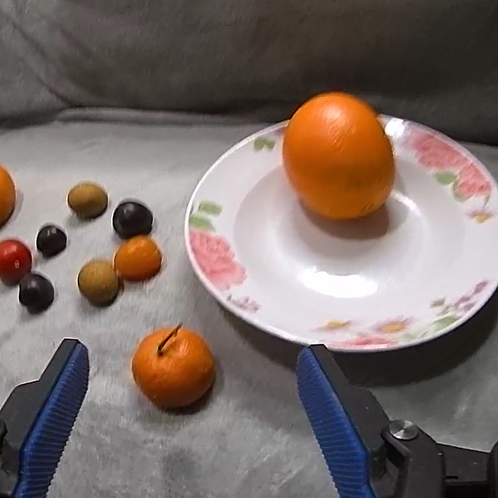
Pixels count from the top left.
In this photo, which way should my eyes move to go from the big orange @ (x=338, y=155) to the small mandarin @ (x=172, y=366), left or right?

left

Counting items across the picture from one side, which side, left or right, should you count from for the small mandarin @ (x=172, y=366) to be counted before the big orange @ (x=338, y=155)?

left

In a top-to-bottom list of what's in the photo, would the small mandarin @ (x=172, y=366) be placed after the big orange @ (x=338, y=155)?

yes

